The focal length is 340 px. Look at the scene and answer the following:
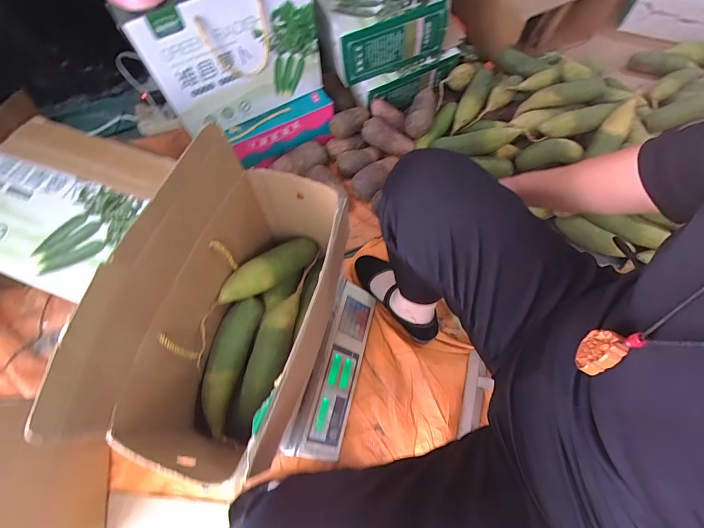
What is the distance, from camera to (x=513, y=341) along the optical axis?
1.333ft

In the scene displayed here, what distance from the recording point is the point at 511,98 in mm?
917

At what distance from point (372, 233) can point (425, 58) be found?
497 mm

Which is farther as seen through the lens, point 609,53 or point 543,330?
point 609,53

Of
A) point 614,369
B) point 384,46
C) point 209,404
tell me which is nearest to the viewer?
point 614,369

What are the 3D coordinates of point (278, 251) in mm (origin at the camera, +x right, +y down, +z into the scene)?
(-121, -20, 551)

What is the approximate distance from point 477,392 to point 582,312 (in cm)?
39.7

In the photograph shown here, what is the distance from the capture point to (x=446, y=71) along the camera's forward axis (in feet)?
3.088

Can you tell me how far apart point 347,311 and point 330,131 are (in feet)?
1.683

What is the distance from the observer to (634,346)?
0.223m

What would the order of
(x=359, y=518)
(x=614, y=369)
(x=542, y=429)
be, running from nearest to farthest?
(x=614, y=369) < (x=359, y=518) < (x=542, y=429)

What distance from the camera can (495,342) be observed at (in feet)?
1.391

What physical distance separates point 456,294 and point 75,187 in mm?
648

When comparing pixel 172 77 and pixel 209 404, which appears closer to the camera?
pixel 209 404

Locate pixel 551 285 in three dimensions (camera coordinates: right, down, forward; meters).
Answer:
(0.231, 0.026, 0.389)

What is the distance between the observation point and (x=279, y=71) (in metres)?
0.780

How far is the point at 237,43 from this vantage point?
68.7 centimetres

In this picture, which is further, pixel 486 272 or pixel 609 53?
pixel 609 53

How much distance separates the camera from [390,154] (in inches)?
36.05

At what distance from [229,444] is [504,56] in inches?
50.12

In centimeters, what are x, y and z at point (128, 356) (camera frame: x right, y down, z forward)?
(-24.4, 10.1, 36.4)

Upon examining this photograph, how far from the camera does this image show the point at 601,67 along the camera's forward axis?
1.047 m

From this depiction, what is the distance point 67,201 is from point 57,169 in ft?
0.239
